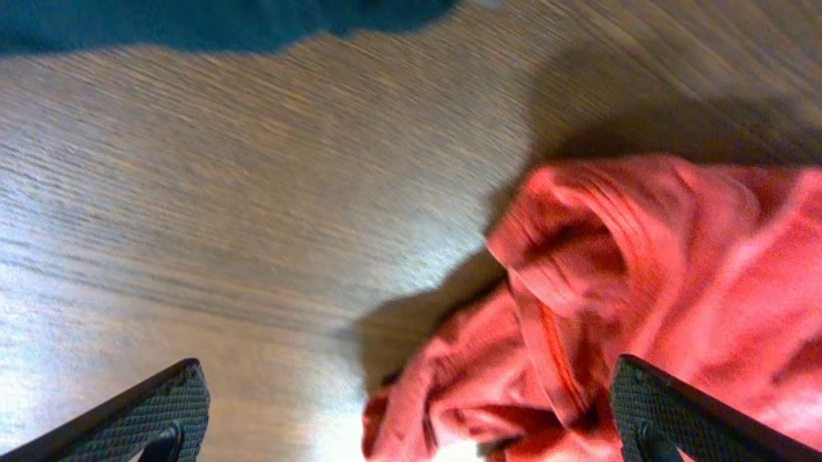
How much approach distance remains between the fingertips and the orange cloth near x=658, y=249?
Roughly 57 millimetres
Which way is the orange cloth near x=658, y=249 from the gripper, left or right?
Right
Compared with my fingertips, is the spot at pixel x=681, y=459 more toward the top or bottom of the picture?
Bottom
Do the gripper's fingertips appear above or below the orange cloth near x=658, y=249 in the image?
Below
